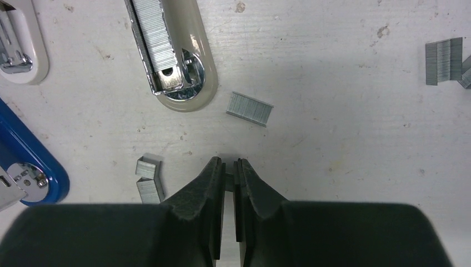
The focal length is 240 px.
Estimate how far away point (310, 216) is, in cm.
3.3
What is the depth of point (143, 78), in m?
0.14
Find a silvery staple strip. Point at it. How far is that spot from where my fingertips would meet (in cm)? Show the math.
Where the fingertips would meet: pixel (228, 162), depth ≈ 14.9 cm
Silvery staple strip: pixel (444, 51), depth ≈ 12.8 cm
Forward = object depth − fingertip depth = 12.8 − 14.9 = -2.1 cm
Right of the fingertips ≈ 11.6 cm
Down from the fingertips ≈ -6.2 cm
Straight-line distance = √(forward² + right² + down²) = √((-2.1)² + 11.6² + (-6.2)²) = 13.3 cm
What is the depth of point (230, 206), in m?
0.16
